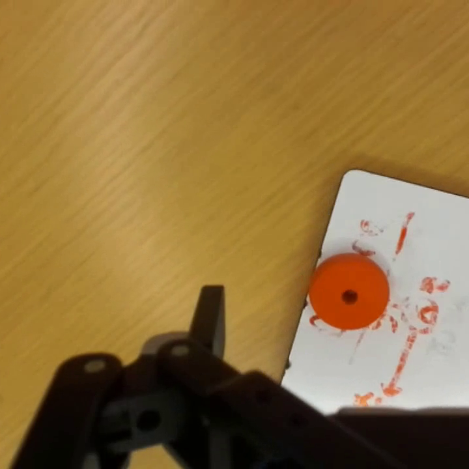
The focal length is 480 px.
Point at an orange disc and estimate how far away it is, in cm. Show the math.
Position in the image: (350, 284)
Opposite edges: (309, 291), (389, 291)
Size in pixels = 389 - 309 = 80 px
Real size ≈ 3.7 cm
Distance = focal length × real size / size in pixels = 480 × 3.7 / 80 = 22.2 cm
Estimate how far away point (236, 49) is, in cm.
21.0
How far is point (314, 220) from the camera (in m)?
0.23
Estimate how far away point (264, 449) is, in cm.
8.2
